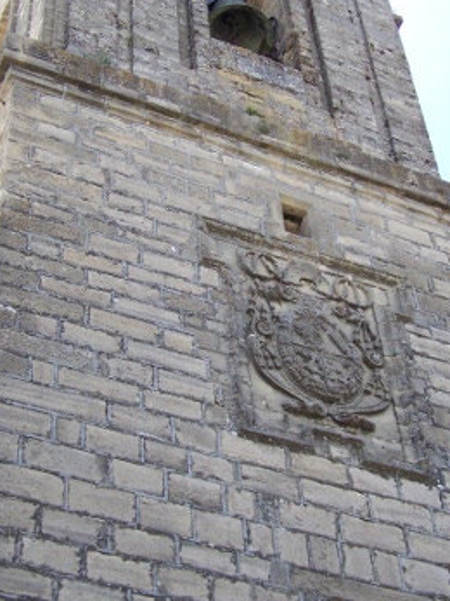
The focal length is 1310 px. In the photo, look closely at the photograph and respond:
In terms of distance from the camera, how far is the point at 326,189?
8.95 meters

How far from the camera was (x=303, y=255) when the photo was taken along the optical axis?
324 inches

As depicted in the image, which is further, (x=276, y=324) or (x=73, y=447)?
(x=276, y=324)

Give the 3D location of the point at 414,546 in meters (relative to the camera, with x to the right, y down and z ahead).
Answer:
(1.00, 1.29, 6.88)

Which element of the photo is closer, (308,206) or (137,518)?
(137,518)

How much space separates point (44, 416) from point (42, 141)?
2.19 metres

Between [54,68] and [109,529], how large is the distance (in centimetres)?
351

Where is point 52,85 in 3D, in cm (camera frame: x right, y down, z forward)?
(-109, -136, 837)

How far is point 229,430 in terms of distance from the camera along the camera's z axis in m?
6.86

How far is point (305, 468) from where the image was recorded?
693cm

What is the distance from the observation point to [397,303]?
8327 mm

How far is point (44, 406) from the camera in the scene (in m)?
6.42

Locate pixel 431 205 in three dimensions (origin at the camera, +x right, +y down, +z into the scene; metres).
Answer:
(1.48, -0.68, 9.34)

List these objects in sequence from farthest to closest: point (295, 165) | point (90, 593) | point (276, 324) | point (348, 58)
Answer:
point (348, 58)
point (295, 165)
point (276, 324)
point (90, 593)

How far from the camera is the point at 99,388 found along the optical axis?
6653mm

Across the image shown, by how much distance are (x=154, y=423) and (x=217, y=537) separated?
0.70 metres

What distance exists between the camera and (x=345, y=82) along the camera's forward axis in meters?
10.8

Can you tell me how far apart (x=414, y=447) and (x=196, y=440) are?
56.2 inches

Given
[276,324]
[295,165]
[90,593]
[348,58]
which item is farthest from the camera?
[348,58]

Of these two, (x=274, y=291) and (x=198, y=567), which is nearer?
(x=198, y=567)

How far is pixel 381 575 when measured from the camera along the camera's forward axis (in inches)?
261

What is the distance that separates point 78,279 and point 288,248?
5.21ft

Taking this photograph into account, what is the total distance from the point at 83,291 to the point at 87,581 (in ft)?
5.98
